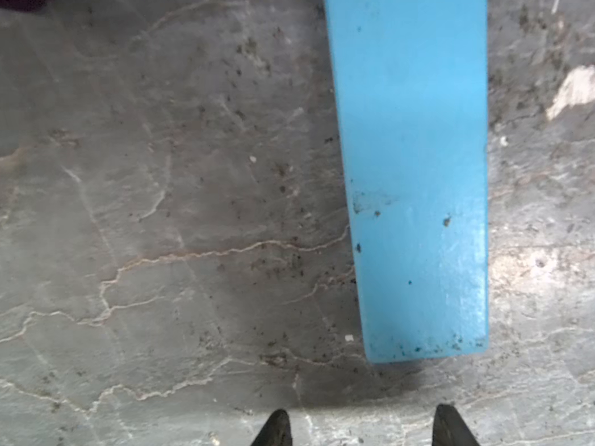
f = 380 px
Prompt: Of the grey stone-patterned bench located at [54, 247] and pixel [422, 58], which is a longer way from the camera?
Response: grey stone-patterned bench located at [54, 247]

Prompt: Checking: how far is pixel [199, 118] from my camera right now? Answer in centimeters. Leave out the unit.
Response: 9.0

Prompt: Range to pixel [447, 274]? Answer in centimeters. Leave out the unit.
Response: 7.7

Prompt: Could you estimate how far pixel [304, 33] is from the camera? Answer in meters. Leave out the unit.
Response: 0.081

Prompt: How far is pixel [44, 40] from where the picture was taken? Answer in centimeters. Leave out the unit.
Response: 9.1

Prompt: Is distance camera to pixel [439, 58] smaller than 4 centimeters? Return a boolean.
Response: false

